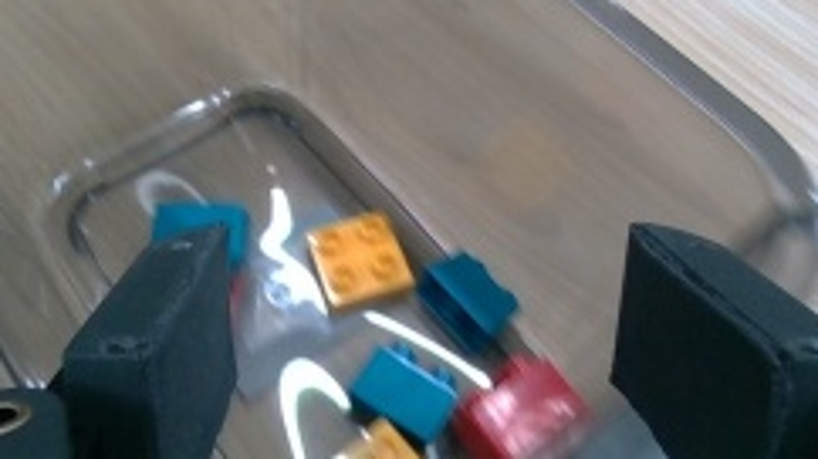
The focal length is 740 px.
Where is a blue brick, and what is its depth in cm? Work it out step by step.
Location: (471, 305)
Edges: (433, 267), (497, 331)
Apparent size = √((497 − 433)² + (331 − 267)²) = 91 px
Actual size ≈ 3.2 cm
Depth = focal length × actual size ÷ apparent size = 740 × 3.2 ÷ 91 = 26.0 cm
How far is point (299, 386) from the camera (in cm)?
25.8
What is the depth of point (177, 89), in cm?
32.2
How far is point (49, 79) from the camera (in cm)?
27.5
